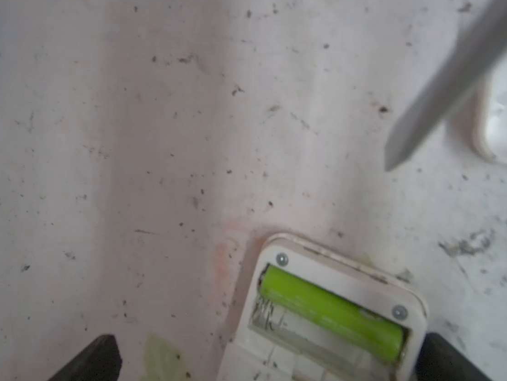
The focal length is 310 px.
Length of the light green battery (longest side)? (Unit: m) around 0.045 metres
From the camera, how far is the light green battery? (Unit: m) around 0.098 metres
